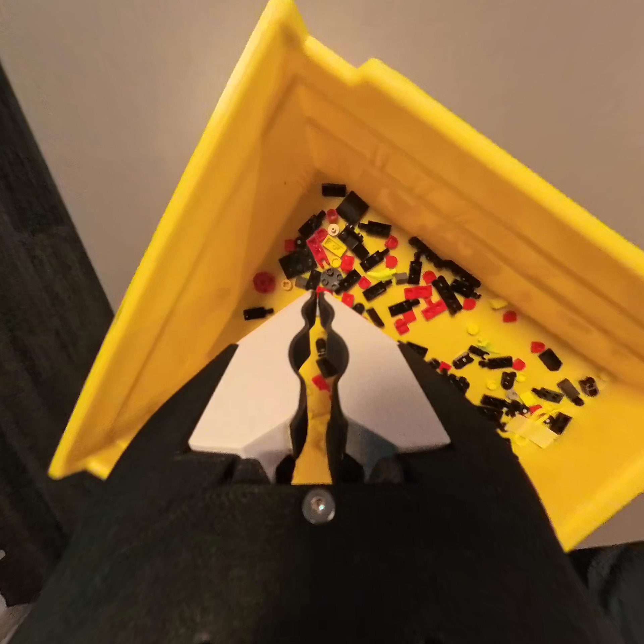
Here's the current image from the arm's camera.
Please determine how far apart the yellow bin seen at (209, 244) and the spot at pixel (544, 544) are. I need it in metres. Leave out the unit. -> 0.143
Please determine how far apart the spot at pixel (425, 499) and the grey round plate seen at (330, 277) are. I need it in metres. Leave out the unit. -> 0.159
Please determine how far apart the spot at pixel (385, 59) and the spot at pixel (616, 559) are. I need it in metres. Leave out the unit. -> 0.598
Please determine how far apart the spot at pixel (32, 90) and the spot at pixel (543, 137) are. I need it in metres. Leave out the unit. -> 0.341
